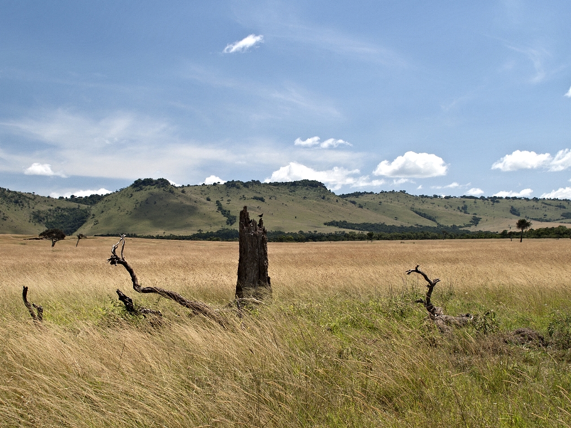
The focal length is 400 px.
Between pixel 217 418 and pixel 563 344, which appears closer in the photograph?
pixel 217 418

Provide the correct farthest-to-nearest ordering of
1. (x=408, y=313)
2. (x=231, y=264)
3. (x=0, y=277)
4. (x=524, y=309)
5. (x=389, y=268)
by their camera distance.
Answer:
(x=231, y=264) → (x=389, y=268) → (x=0, y=277) → (x=524, y=309) → (x=408, y=313)

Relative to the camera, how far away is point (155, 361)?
4730 mm

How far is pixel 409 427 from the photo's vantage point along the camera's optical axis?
3375mm

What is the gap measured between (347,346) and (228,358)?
5.52 feet

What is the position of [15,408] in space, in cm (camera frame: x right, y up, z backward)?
(-249, -180, -352)

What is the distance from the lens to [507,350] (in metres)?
6.00

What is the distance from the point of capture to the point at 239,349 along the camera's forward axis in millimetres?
5117

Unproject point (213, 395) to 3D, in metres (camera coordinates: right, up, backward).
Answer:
(-0.72, -1.80, -3.88)

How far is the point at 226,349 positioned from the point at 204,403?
1523mm

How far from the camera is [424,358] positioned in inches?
193

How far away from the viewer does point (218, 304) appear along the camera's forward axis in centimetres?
1073

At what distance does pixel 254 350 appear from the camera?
508 centimetres

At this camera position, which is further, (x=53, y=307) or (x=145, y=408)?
(x=53, y=307)

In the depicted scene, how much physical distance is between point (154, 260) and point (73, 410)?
976 inches

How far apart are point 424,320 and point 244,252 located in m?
4.35

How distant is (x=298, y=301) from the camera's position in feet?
30.2

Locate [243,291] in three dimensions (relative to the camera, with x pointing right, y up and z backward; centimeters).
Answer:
(-102, -185, -936)

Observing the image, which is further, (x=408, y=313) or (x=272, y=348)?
(x=408, y=313)

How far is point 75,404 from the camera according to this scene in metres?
3.60

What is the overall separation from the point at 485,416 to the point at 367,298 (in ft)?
22.2

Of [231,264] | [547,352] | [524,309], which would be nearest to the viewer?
[547,352]

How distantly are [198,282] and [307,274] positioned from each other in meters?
4.58
